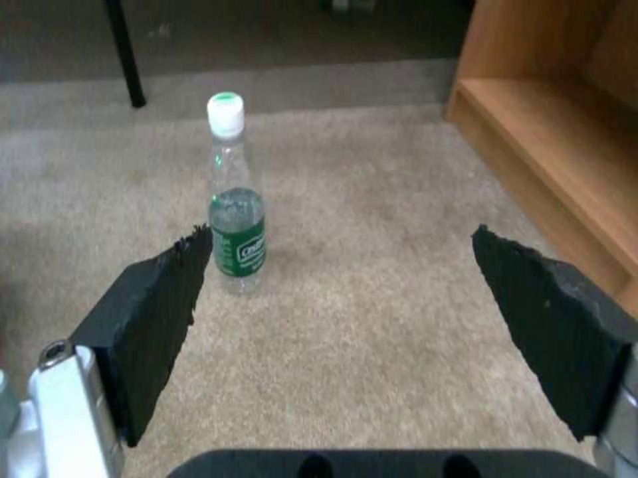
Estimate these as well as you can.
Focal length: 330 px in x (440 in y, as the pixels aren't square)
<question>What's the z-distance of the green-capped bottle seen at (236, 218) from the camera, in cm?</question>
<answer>34.3</answer>
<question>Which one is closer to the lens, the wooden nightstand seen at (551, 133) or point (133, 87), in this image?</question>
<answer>wooden nightstand seen at (551, 133)</answer>
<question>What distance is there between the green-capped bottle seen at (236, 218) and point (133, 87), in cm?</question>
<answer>43.5</answer>
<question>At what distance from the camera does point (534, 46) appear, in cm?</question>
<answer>60.6</answer>
